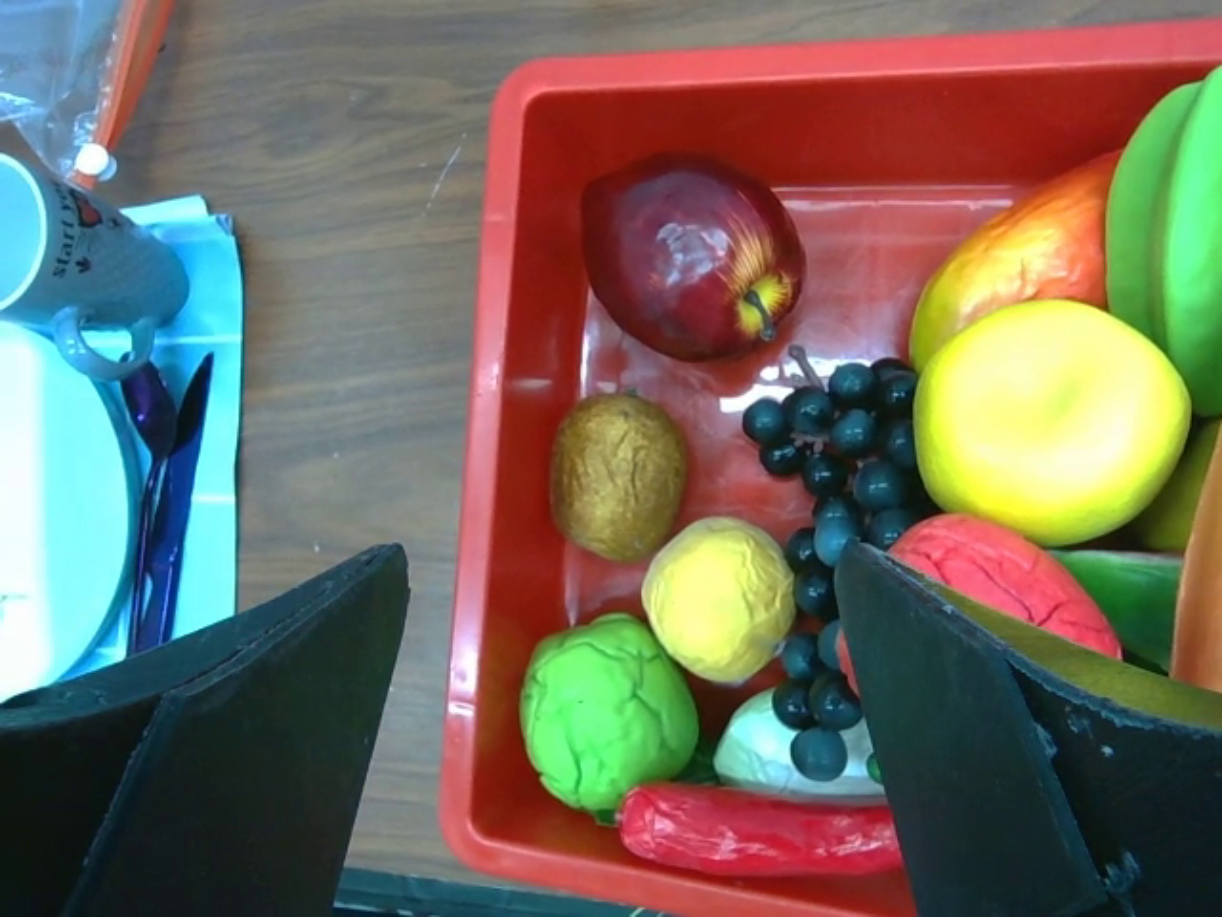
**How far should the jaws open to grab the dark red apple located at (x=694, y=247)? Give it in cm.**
Somewhere near 7.6 centimetres.

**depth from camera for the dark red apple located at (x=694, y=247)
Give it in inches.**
Depth: 10.0 inches.

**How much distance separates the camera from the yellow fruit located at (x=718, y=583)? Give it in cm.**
The yellow fruit located at (x=718, y=583) sits about 26.4 centimetres away.

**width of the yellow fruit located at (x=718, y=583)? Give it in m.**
It's about 0.055 metres across.

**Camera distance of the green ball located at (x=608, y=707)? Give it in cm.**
26.6 centimetres from the camera.

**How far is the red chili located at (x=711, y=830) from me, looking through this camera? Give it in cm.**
The red chili located at (x=711, y=830) sits about 23.9 centimetres away.

